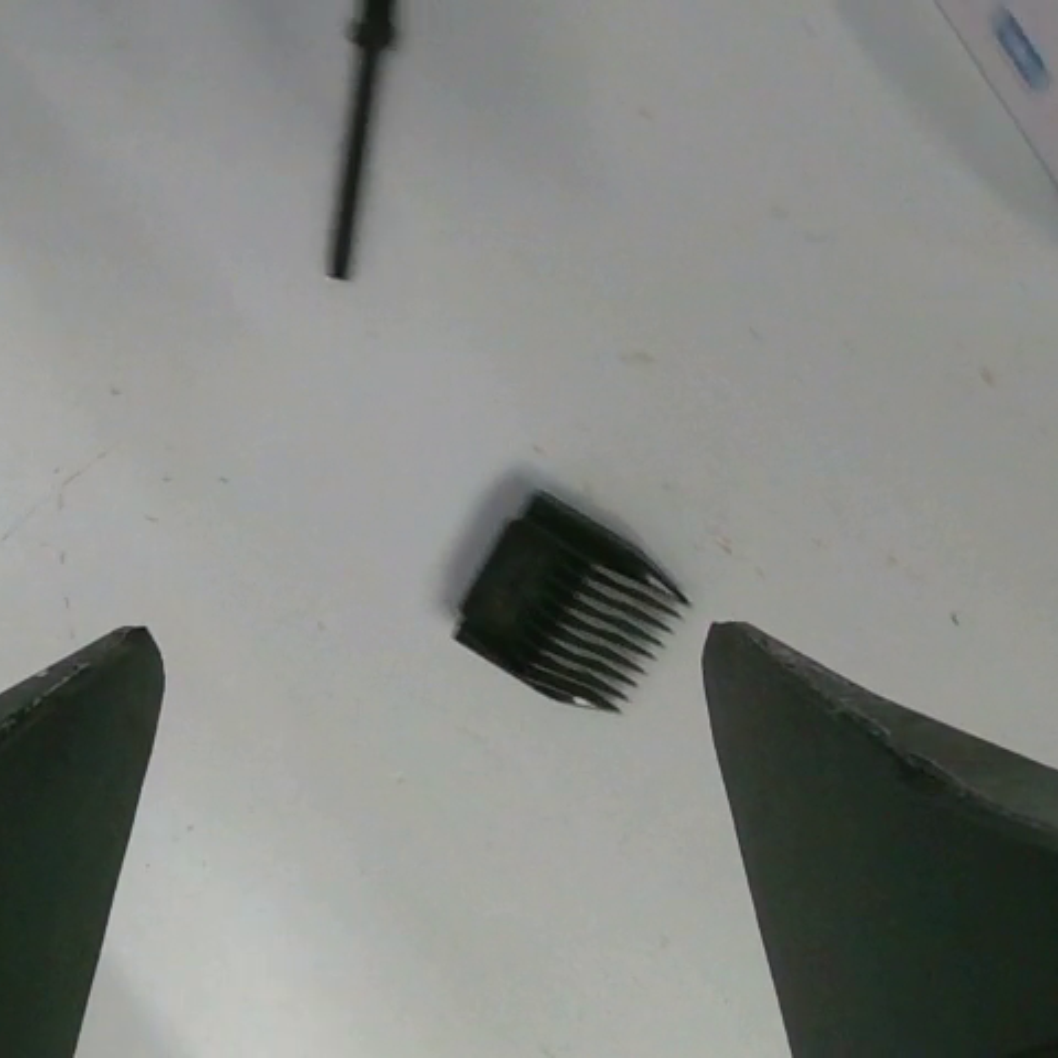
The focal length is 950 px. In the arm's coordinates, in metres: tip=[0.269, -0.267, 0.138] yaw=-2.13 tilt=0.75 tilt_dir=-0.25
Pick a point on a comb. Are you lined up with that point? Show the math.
Comb: at (571, 605)
Where the gripper would land, going straight down: (547, 536)
Offset right in the image ~ 0.006 m
Offset up in the image ~ -0.019 m
Image right, in the arm's axes = (cos(yaw), sin(yaw)) = (cos(-2.13), sin(-2.13)) = (-0.531, -0.848)
Image up, in the arm's axes = (-sin(yaw), cos(yaw)) = (0.848, -0.531)
Move = offset right * image right + offset up * image up = 0.006 * (-0.531, -0.848) + (-0.019) * (0.848, -0.531) = (-0.019, 0.005) m
Goal = tip + move = (0.269, -0.267) + (-0.019, 0.005) = (0.250, -0.262) m
Distance to move = sqrt((-0.019)**2 + 0.005**2) = 0.01965 m
Lined up (within 0.02 m)? 0.01965 < 0.02, so yes
